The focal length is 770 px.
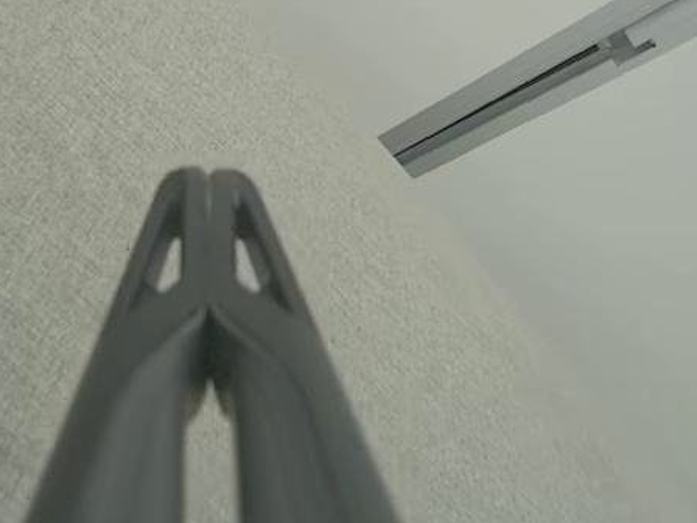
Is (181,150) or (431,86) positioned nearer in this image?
(181,150)

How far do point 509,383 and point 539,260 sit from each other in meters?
0.472

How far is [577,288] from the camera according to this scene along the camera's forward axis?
0.889 metres

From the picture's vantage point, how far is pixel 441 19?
2.316 feet

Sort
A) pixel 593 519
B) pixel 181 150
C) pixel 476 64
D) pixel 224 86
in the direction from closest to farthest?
pixel 181 150 → pixel 224 86 → pixel 593 519 → pixel 476 64

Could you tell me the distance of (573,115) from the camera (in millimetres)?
759

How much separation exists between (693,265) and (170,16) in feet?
2.315

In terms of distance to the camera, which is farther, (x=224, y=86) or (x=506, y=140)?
(x=506, y=140)

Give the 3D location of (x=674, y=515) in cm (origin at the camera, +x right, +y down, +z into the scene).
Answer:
(20.7, 16.1, 55.6)

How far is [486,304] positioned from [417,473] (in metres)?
0.176

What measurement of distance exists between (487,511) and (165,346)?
28.1 centimetres

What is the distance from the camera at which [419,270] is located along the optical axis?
0.390m

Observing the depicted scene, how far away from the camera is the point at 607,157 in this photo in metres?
0.784

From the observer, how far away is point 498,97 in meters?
0.755

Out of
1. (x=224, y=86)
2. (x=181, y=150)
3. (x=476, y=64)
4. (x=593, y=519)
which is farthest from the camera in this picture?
(x=476, y=64)

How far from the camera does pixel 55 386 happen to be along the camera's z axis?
178mm

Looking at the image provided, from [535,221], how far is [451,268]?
428mm

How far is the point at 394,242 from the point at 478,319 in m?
0.077

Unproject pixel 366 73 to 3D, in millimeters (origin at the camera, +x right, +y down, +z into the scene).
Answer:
(18, -186, 748)

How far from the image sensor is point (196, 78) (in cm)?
29.1

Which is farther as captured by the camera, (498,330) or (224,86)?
(498,330)

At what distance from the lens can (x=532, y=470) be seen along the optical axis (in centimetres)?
38.8

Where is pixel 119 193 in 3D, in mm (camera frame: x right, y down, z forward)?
(-69, -20, 222)
